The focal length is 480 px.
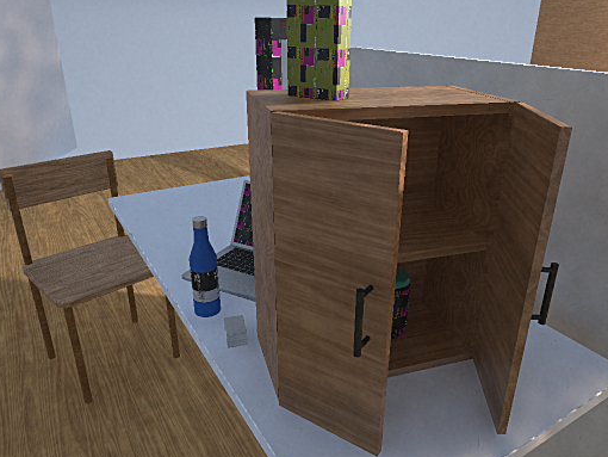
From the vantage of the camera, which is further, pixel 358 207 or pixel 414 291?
pixel 414 291

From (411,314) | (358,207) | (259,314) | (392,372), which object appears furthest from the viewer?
(411,314)

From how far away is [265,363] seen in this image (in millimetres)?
970

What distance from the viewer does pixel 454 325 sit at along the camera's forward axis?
100.7cm

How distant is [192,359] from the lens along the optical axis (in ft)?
7.071

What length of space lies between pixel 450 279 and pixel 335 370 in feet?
1.251

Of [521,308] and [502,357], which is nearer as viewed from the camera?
[521,308]

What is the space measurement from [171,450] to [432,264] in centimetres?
120.0

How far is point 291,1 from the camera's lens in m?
0.735

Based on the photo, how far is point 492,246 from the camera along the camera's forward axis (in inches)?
33.83

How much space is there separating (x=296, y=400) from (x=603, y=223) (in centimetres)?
71.4

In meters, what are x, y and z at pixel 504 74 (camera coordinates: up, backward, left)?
(0.358, -1.099, -0.467)

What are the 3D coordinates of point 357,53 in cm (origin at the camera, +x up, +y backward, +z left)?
(56.9, -156.0, -17.2)

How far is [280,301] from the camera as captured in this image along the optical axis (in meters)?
0.769

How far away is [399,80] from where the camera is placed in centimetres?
141.1

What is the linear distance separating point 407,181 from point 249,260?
0.535 metres

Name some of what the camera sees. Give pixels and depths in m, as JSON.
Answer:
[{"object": "block", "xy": [235, 331], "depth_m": 1.016}, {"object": "bottle", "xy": [204, 271], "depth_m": 1.073}, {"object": "box", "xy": [318, 35], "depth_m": 0.728}]

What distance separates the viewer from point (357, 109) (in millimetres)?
698
